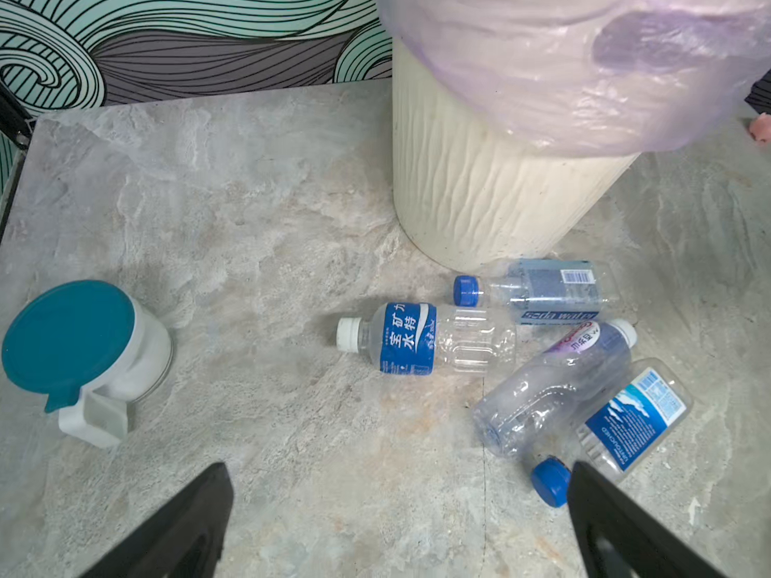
Q1. What's the along-axis gap between the gripper tips and the blue label located at [408, 326]?
A1. 7.6 inches

Q2. What's the along-axis gap between the gripper tips and the blue-capped bottle located at [550, 291]?
A2. 9.3 inches

Q3. Gripper needs to go left or right to reach the blue-capped bottle located at [550, 291]?
A3. right

Q4. How far does the blue label located at [408, 326] sit to either side of the jaws?
A4. right 0.4 inches

